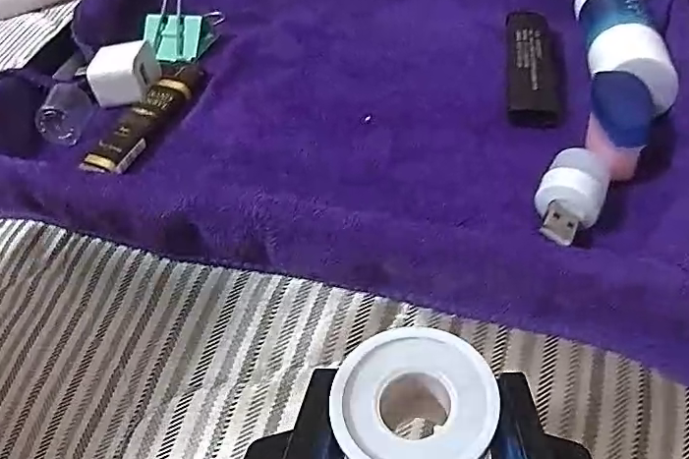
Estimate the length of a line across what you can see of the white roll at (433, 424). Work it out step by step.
Real size ≈ 2.9 cm
Endpoints: (330, 396), (492, 440)
Size in pixels = √((492 - 330)² + (440 - 396)²) = 168 px
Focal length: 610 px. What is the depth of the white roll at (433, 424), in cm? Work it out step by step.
Depth = focal length × real size / size in pixels = 610 × 2.9 / 168 = 10.5 cm
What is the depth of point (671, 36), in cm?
25.4
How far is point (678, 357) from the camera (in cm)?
17.2
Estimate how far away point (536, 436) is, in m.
0.10
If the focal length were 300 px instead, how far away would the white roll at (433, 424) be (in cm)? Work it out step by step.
Depth = focal length × real size / size in pixels = 300 × 2.9 / 168 = 5.2 cm
